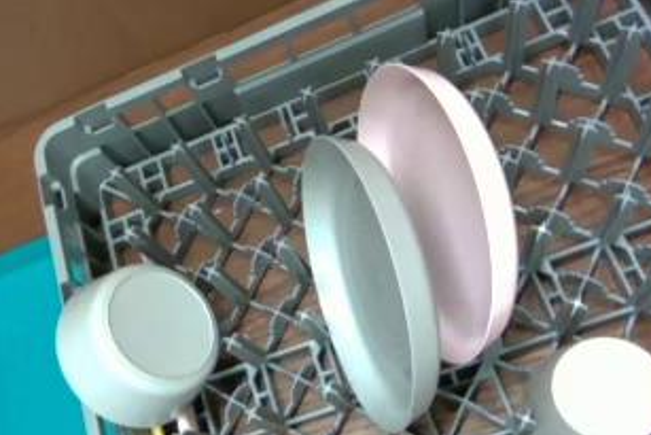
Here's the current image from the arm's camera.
As seen in the frame, should the small white cup at pixel (136, 334) be carried up or down to reach the plate at pixel (425, 132)? up
Is the gripper opening of 61 mm wide enough to fit around the small white cup at pixel (136, 334)? Answer yes or no. no
The small white cup at pixel (136, 334) is fixed in place; which horizontal direction should the plate at pixel (425, 132) be shifted to reach it? left
